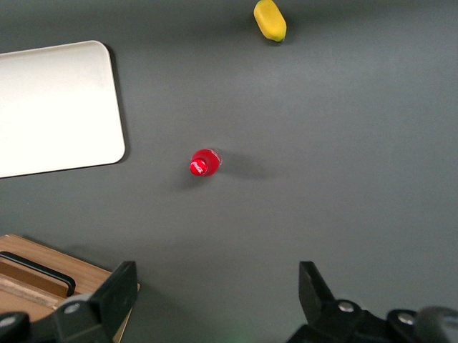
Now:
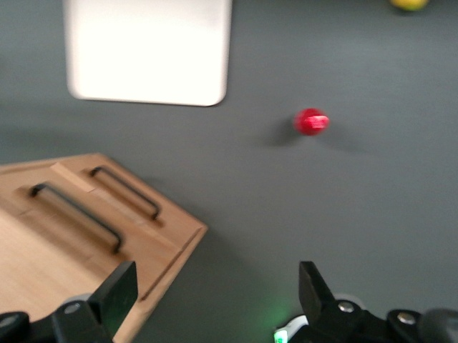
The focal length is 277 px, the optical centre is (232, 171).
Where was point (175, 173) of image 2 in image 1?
[96, 236]
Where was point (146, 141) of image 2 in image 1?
[58, 210]
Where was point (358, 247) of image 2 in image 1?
[295, 270]
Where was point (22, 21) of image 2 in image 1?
out of view
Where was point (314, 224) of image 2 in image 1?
[246, 257]
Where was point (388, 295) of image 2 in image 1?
hidden
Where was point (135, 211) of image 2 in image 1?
[47, 290]
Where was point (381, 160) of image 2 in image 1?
[292, 181]
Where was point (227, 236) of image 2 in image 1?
[163, 289]
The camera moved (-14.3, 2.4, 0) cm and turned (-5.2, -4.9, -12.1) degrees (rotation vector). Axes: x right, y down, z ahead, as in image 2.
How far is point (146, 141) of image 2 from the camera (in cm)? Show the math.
Same point in image 1: (58, 210)
Lens distortion: small
Without the rotation = (58, 210) rotated by (5.2, 4.9, 12.1) degrees = (88, 151)
Disparity in x = 88 - 146 = -58 px
Pixels from centre = 88 - 232 = -144 px
Depth = (focal length · move right - pixels from centre · move ahead) / disparity = (277 · (-14.3) - (-144) · 0) / (-58) = (-3961.1 - 0) / (-58) = -3961.1 / (-58) = 68.3 cm
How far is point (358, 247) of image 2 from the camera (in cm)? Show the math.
Same point in image 1: (295, 270)
Lens distortion: small
Without the rotation = (295, 270) rotated by (5.2, 4.9, 12.1) degrees = (298, 258)
Disparity in x = 298 - 358 = -60 px
Pixels from centre = 298 - 232 = 66 px
Depth = (focal length · move right - pixels from centre · move ahead) / disparity = (277 · (-14.3) - 66 · 0) / (-60) = (-3961.1 - 0) / (-60) = -3961.1 / (-60) = 66.0 cm
